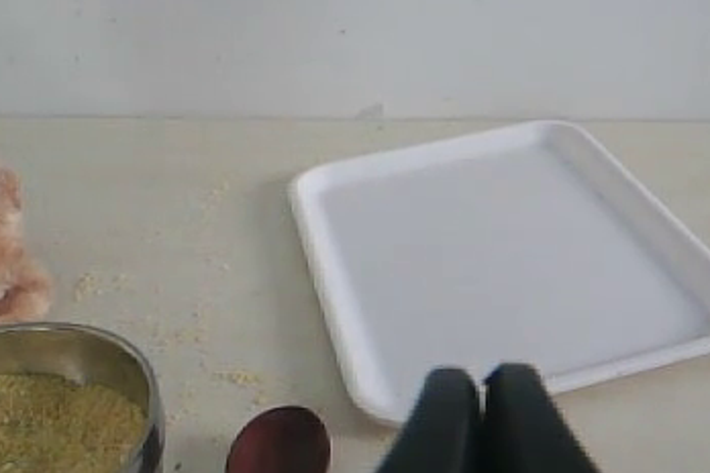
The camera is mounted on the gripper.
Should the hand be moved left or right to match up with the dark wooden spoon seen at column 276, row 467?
Left

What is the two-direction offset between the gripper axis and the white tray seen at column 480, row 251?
Right 0.001m, down 0.163m

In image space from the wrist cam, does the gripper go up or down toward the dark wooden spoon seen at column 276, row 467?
Down

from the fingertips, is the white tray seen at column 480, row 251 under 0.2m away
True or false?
False

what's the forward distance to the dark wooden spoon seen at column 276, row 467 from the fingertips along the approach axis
0.234m

